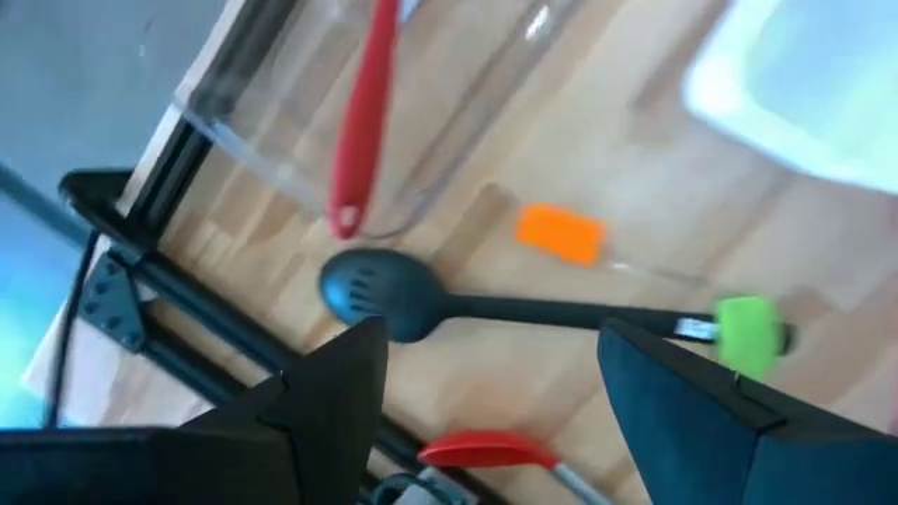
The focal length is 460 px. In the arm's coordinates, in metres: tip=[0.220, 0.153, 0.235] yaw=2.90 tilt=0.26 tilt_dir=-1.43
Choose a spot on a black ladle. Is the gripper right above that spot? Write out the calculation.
Black ladle: pixel (409, 298)
Going straight down, the gripper lands at: (499, 249)
Error right in the image ≈ -0.064 m
Error up in the image ≈ -0.033 m
Image right, in the arm's axes = (cos(yaw), sin(yaw)) = (cos(2.90), sin(2.90)) = (-0.971, 0.239)
Image up, in the arm's axes = (-sin(yaw), cos(yaw)) = (-0.239, -0.971)
Move = error right × image right + error up × image up = -0.064 × (-0.971, 0.239) + (-0.033) × (-0.239, -0.971) = (0.070, 0.017) m
Target = tip + move = (0.220, 0.153) + (0.070, 0.017) = (0.290, 0.170) m
Distance to move = √(0.070² + 0.017²) = 0.072 m
Lined up (within 0.02 m)? 0.072 ≥ 0.02, so no
